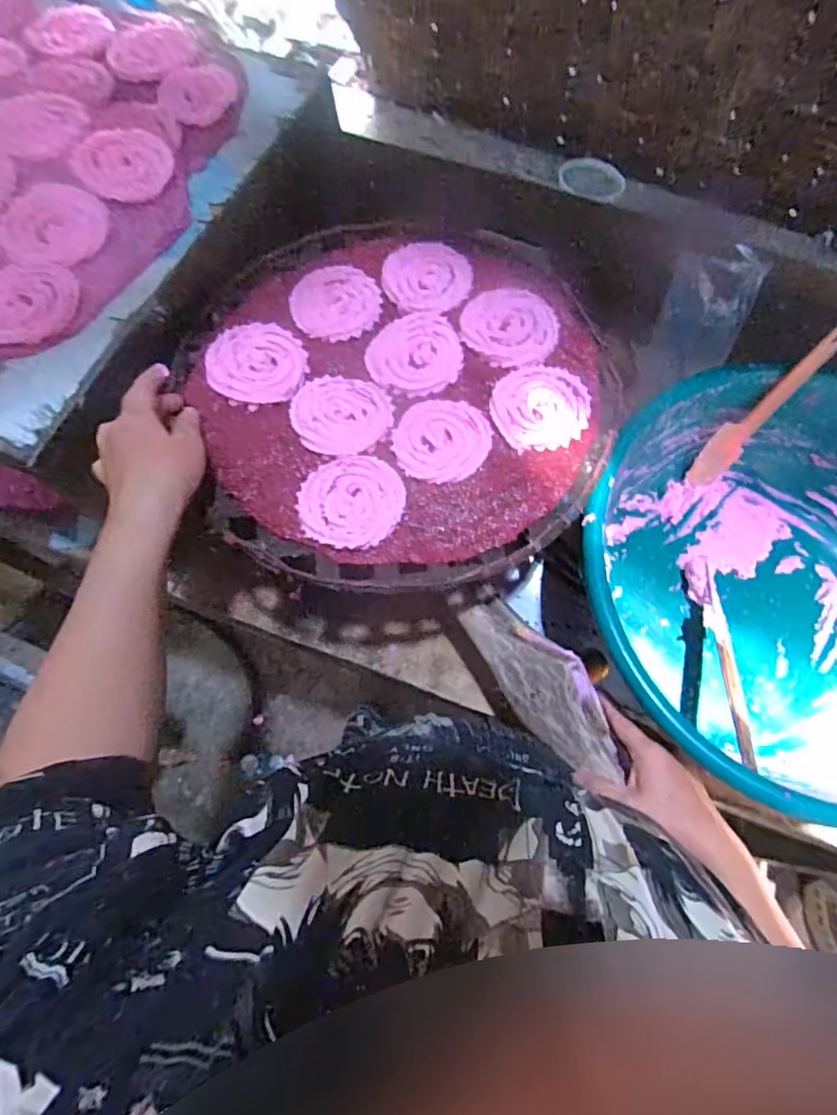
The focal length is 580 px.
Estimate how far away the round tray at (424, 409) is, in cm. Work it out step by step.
Opposite edges: (178, 387), (618, 387)
Physical size ≈ 38.6 cm
Apparent size = 618 - 178 = 440 px
Depth = focal length · physical size / apparent size = 580 · 38.6 / 440 = 50.9 cm
